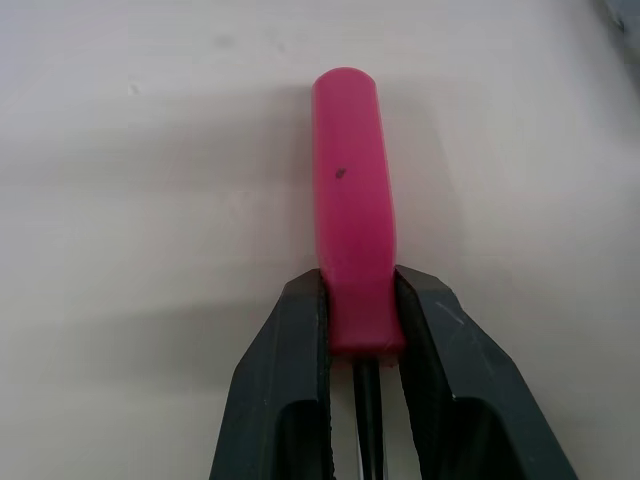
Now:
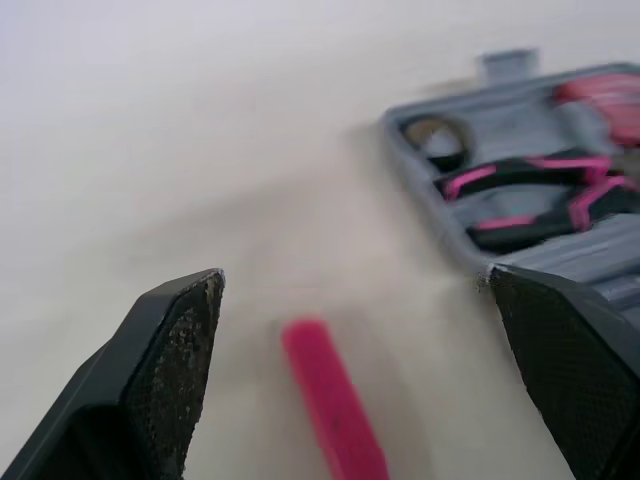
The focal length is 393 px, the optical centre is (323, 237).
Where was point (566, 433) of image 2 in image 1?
on the gripper
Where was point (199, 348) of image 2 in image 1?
on the gripper
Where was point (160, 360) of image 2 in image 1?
on the gripper
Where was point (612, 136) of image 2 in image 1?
out of view
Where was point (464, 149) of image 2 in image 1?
out of view
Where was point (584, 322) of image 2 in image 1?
on the gripper
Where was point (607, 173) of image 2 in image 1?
out of view
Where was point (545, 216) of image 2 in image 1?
out of view
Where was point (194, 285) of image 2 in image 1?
on the gripper
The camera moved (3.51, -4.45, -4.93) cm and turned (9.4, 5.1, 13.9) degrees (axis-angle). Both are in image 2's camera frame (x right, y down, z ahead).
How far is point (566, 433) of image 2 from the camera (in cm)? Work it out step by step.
Same point in image 1: it moves with the camera, so can't triangulate
Estimated depth ≈ 7.1 cm
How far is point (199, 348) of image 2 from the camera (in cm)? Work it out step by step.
Same point in image 1: it moves with the camera, so can't triangulate
Estimated depth ≈ 8.2 cm
